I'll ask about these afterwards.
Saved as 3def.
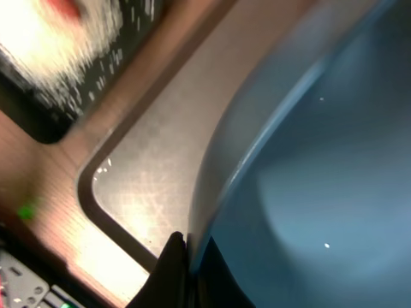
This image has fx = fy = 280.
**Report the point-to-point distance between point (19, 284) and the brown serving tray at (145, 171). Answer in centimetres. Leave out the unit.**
20.8

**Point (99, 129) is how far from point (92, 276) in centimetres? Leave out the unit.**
18.8

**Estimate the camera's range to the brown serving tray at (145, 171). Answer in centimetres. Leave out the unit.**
29.5

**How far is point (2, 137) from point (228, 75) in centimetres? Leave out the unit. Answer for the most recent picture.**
26.4

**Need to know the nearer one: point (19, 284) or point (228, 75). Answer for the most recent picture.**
point (228, 75)

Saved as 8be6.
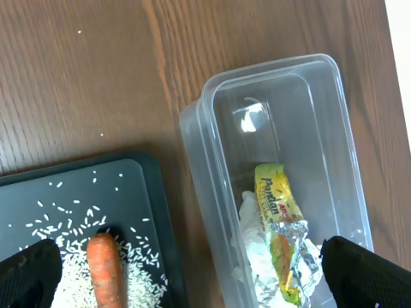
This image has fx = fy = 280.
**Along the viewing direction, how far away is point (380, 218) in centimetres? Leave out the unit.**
41.9

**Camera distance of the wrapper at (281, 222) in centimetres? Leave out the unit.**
29.8

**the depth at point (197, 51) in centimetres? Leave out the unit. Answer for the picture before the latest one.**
26.5

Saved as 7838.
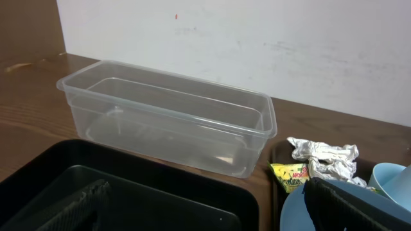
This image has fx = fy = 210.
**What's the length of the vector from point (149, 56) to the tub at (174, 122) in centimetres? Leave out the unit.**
38.1

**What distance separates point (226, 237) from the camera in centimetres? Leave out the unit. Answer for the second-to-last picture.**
23.6

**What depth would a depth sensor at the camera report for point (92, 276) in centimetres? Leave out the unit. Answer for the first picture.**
33.7

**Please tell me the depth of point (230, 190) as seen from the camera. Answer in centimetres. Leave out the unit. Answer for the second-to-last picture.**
21.6

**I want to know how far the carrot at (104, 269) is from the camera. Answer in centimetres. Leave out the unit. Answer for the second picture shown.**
24.4

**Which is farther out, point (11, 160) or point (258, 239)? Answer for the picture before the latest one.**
point (258, 239)

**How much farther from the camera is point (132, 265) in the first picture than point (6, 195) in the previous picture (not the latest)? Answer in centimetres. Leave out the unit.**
9.0

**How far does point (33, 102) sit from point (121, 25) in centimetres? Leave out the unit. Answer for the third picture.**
29.6

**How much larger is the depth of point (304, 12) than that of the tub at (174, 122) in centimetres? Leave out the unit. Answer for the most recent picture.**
19.5

